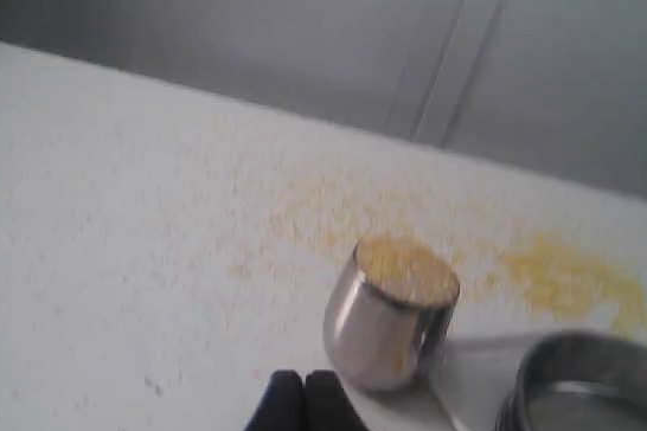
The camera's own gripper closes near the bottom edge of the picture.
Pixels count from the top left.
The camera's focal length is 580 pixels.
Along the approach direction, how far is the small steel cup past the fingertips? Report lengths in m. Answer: 0.192
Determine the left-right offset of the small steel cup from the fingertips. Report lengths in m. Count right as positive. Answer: 0.047
